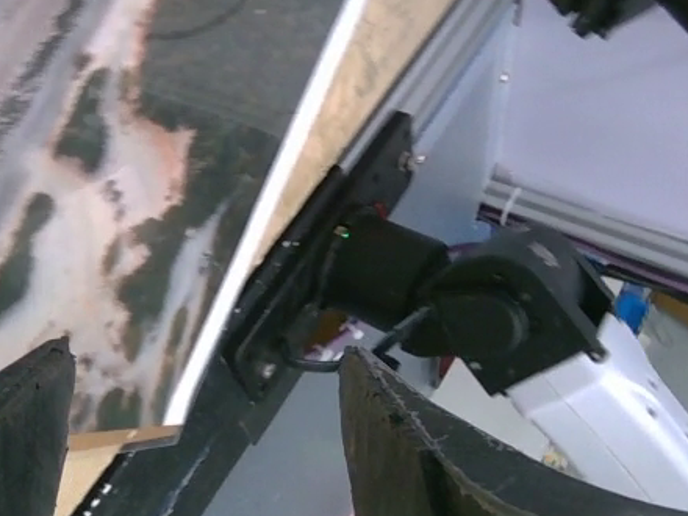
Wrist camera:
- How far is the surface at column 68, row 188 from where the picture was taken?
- About 20.2cm
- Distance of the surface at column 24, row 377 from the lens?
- About 10.8cm
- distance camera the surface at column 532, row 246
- About 37.0cm
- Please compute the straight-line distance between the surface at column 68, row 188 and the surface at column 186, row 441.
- About 19.1cm
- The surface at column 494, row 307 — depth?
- About 34.3cm
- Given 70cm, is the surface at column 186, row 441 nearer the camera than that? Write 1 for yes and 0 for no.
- 1
